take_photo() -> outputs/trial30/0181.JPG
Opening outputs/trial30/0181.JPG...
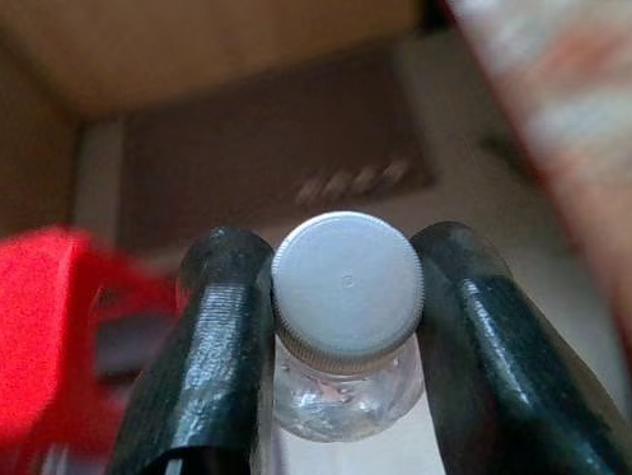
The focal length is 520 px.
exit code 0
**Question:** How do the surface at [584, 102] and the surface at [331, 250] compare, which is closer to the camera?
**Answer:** The surface at [331, 250]

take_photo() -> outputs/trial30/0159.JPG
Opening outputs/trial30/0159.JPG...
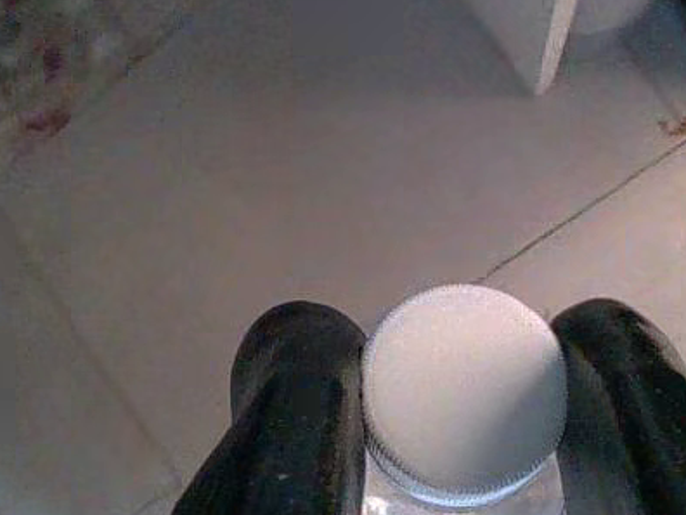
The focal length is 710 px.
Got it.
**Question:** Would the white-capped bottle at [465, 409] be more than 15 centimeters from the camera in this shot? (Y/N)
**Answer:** N

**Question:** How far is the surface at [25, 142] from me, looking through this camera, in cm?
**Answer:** 77.5 centimeters

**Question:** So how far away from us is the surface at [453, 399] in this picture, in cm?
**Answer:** 8.6 centimeters

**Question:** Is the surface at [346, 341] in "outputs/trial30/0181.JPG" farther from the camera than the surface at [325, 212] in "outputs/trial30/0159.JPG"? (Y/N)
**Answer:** N

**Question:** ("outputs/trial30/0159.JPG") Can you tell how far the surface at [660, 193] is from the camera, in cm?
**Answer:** 60.9 centimeters

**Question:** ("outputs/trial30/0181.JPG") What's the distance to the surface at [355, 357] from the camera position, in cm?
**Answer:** 8.5 centimeters

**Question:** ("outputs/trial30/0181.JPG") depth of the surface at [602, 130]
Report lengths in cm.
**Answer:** 28.1 centimeters

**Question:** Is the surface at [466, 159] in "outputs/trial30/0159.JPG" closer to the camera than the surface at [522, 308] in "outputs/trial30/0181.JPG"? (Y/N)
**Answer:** N

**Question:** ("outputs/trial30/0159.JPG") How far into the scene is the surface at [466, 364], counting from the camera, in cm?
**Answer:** 8.8 centimeters

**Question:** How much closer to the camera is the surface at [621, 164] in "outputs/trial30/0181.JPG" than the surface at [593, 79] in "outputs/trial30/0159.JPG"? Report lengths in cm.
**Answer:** 35.2 centimeters

